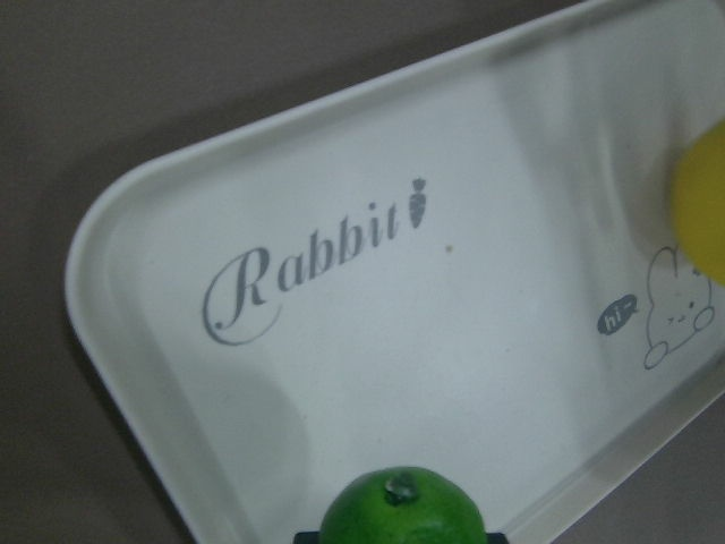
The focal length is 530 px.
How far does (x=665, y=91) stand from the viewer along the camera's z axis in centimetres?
23.6

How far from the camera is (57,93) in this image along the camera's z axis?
133 millimetres

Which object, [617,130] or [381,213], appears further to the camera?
[617,130]

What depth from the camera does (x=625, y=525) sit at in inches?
11.73

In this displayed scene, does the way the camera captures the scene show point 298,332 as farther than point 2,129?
Yes

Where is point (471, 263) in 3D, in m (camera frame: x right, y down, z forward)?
(0.043, -0.005, 0.206)

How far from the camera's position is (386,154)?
17.9 cm

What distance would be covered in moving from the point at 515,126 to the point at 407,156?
5.0 centimetres

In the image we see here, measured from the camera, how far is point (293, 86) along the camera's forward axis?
0.526ft

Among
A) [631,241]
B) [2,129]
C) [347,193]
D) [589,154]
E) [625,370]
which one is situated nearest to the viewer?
[2,129]

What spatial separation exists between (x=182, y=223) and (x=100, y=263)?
25 millimetres

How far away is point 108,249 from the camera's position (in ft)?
0.468

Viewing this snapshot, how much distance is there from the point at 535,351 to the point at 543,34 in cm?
12.9

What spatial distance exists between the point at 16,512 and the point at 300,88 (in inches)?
5.86

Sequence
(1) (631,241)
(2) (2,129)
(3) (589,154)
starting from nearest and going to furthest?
(2) (2,129)
(3) (589,154)
(1) (631,241)

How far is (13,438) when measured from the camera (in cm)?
14.5

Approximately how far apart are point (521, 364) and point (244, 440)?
0.123 meters

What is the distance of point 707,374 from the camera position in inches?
12.04

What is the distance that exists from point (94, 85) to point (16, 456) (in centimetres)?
10.4

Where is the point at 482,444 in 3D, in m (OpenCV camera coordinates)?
(0.052, 0.074, 0.231)

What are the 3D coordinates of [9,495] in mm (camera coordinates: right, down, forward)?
(-100, 62, 148)

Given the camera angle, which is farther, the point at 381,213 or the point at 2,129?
the point at 381,213

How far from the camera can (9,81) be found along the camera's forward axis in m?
0.128
